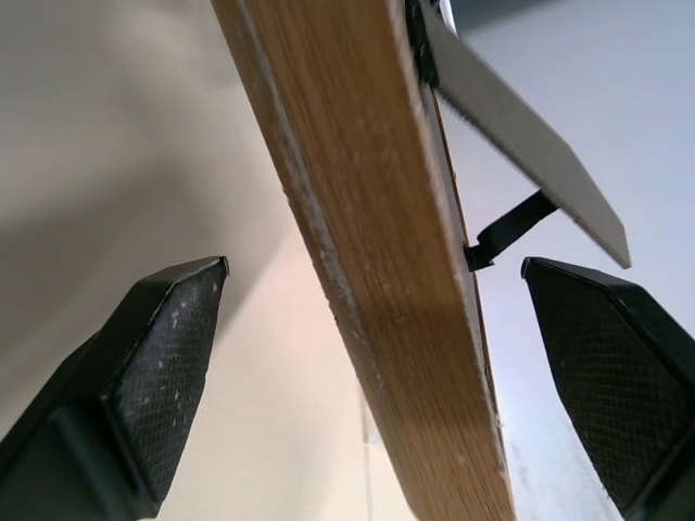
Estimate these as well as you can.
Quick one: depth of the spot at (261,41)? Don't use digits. Seven centimetres
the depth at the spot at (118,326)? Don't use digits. Six centimetres
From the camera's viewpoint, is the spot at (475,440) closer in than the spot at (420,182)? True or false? False
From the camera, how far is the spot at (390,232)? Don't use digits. Seven centimetres
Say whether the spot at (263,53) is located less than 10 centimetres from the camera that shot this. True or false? True
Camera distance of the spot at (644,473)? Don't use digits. Six centimetres
